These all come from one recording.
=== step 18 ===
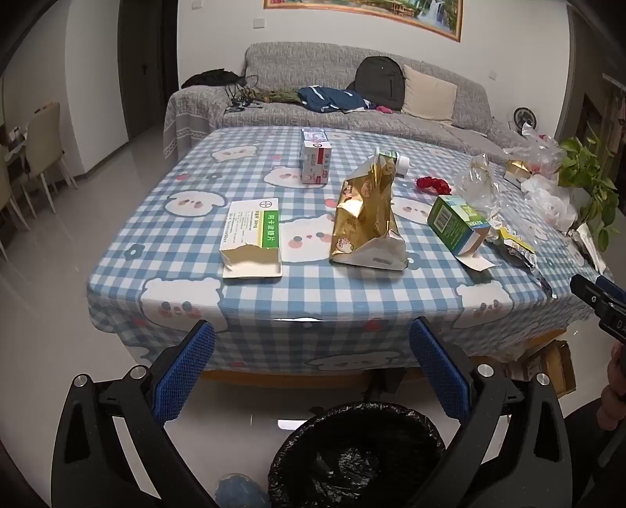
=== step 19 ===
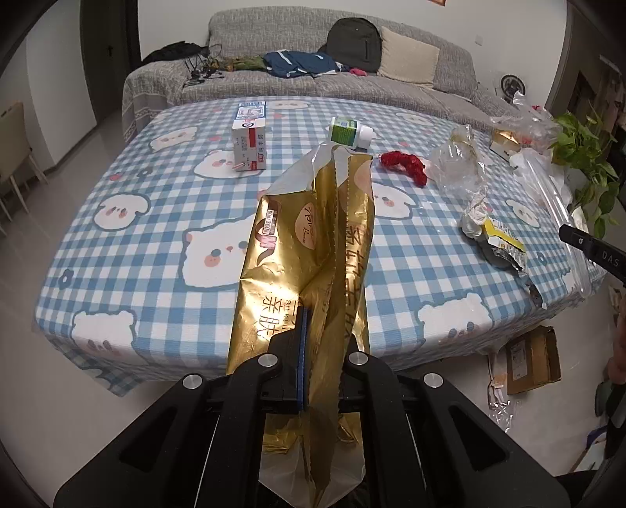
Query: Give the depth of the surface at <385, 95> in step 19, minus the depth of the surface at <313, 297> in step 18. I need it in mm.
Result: 643 mm.
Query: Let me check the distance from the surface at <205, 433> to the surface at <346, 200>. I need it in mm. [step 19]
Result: Approx. 96 mm.
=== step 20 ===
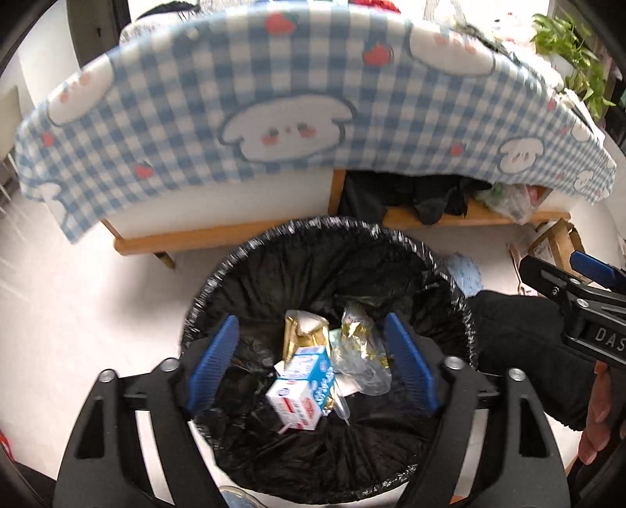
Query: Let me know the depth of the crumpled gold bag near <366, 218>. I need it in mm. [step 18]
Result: Approx. 286 mm.
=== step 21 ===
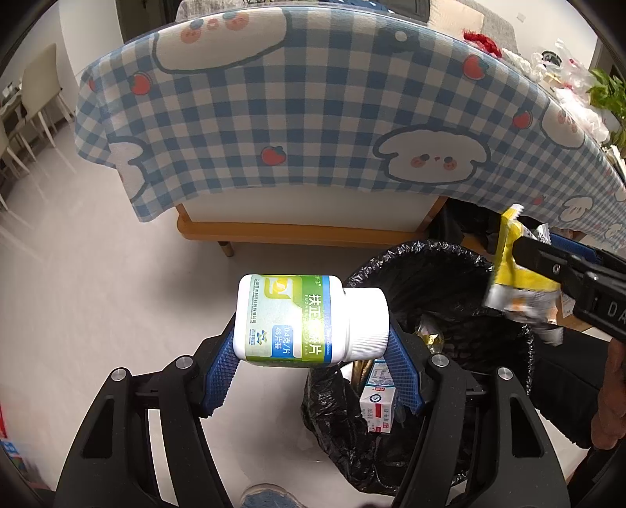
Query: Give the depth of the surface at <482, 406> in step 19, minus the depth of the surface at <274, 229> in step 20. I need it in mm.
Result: 267 mm.
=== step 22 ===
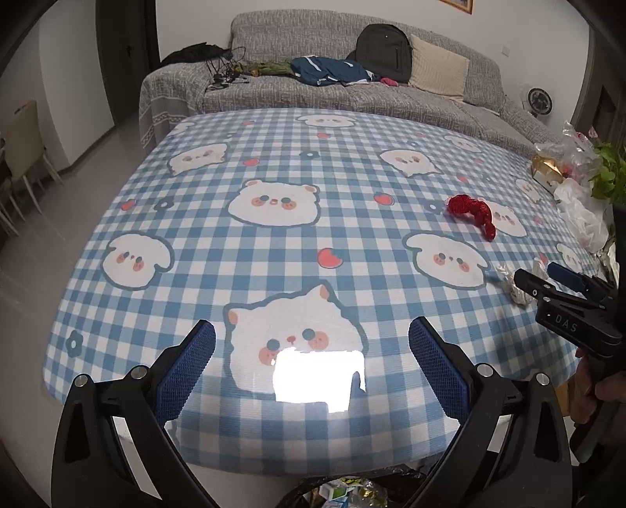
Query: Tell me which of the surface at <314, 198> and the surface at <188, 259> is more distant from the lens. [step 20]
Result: The surface at <188, 259>.
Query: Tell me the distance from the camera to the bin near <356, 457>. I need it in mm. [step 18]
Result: Approx. 384 mm.
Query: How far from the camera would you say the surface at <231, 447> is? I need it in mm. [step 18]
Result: Approx. 436 mm.
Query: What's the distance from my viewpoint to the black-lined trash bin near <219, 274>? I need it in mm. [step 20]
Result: Approx. 219 mm.
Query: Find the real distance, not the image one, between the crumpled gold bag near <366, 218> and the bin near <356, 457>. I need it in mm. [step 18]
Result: Approx. 499 mm.
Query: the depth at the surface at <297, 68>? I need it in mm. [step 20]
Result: Approx. 148 mm.
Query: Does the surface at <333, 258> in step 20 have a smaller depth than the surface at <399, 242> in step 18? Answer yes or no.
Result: No.
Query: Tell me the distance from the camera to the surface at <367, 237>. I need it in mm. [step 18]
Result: Approx. 273 mm.
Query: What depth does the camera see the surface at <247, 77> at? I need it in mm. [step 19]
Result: Approx. 834 mm.
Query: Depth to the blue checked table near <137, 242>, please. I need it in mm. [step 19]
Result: Approx. 216 mm.
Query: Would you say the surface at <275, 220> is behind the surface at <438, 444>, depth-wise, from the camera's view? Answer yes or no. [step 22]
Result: Yes.
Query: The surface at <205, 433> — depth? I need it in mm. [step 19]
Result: Approx. 54 mm.
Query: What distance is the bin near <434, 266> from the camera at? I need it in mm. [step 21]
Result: Approx. 271 mm.
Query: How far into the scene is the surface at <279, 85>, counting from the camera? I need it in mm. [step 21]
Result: Approx. 145 mm.
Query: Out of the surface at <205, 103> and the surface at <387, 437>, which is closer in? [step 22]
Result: The surface at <387, 437>.
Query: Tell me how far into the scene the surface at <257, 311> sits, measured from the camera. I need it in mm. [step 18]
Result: Approx. 211 mm.
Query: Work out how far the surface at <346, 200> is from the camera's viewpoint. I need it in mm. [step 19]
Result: Approx. 89 mm.
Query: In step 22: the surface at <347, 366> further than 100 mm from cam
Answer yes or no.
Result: Yes.
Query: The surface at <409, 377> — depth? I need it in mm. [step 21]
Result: Approx. 70 mm.
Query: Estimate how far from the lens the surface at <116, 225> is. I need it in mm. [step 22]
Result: Approx. 236 mm.
